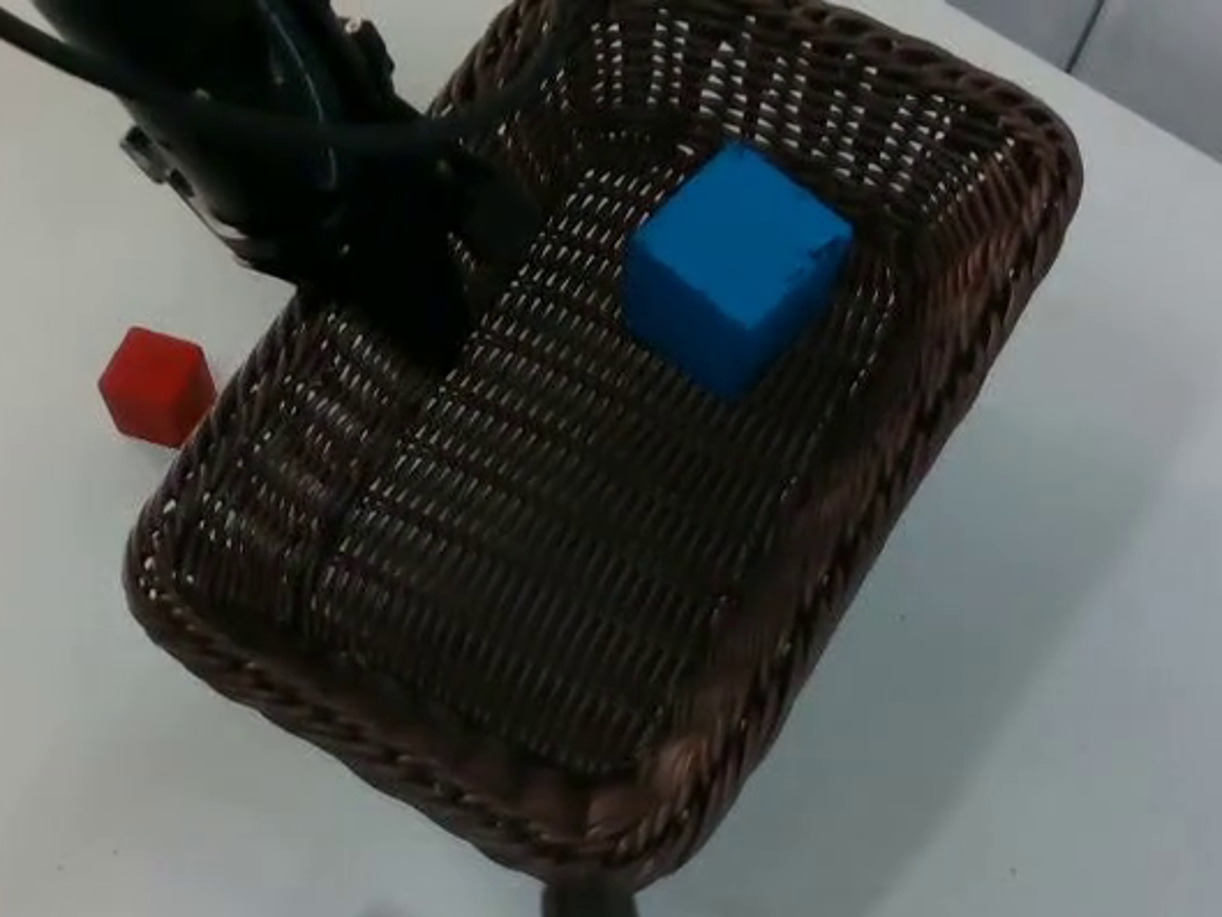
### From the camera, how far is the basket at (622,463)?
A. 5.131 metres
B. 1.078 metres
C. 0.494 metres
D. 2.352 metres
C

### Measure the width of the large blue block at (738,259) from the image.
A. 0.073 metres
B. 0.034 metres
A

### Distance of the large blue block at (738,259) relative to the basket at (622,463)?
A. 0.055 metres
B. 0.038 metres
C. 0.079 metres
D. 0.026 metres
C

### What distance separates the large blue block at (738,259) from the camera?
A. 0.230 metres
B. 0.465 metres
B

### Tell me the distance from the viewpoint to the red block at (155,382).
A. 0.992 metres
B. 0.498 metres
B

